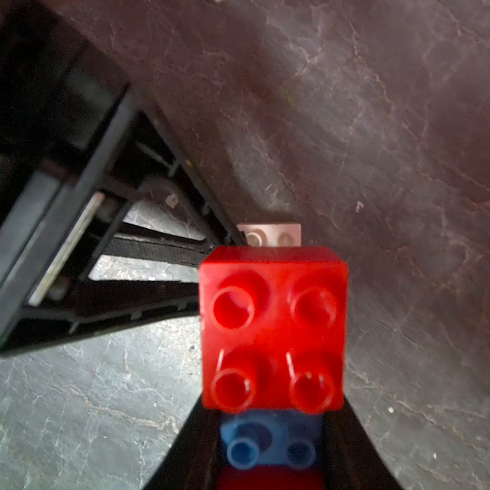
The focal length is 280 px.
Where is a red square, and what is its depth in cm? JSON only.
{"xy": [273, 294], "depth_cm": 6.0}
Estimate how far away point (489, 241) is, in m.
0.159
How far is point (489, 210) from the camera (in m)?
0.158
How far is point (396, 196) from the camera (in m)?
0.157
